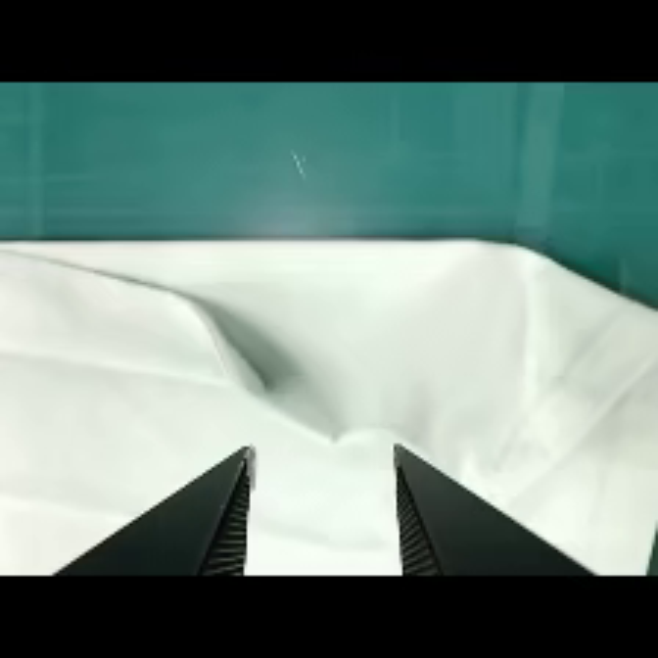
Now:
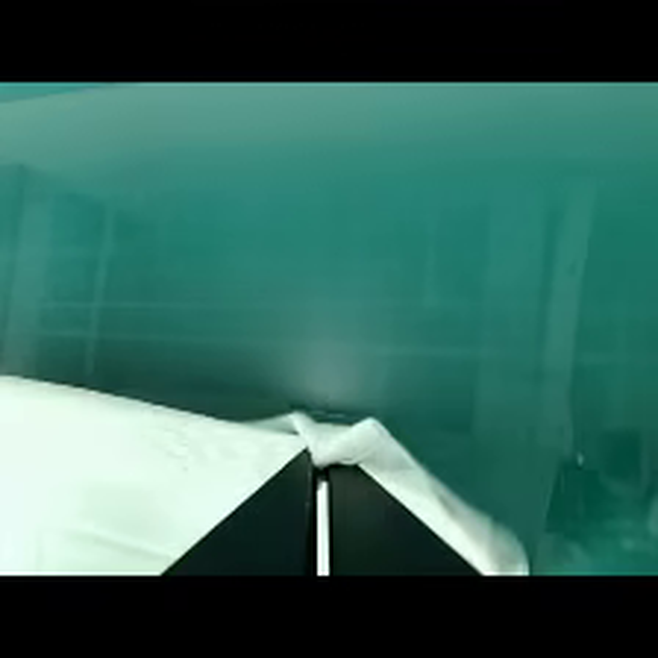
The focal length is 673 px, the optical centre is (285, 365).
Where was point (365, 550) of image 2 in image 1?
on the gripper
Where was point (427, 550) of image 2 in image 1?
on the gripper
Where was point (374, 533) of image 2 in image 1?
on the gripper
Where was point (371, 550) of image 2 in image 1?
on the gripper
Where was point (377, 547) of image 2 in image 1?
on the gripper
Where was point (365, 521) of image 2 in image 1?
on the gripper
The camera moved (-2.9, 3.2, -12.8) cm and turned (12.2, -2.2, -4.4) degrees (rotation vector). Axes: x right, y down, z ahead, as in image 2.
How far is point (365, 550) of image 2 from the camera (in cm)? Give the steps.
In image 1: it moves with the camera, so can't triangulate
Depth ~ 11.8 cm
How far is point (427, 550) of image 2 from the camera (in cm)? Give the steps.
In image 1: it moves with the camera, so can't triangulate
Depth ~ 11.3 cm
